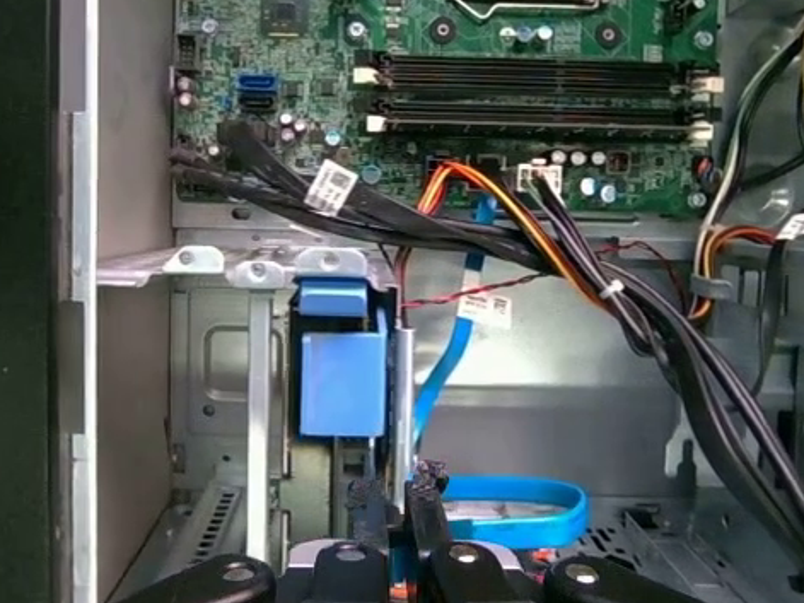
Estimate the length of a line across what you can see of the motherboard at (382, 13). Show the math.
Actual span ≈ 24.4 cm
Endpoints: (176, 9), (717, 21)
Span in the image = √((717 - 176)² + (21 - 9)²) = 541 px
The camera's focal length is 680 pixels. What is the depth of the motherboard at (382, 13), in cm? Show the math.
Depth = focal length × actual span / span in the image = 680 × 24.4 / 541 = 30.7 cm
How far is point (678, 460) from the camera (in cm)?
27.0
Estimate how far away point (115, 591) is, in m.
0.228
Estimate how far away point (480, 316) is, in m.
0.270
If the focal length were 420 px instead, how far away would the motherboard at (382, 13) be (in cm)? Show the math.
Depth = focal length × actual span / span in the image = 420 × 24.4 / 541 = 18.9 cm
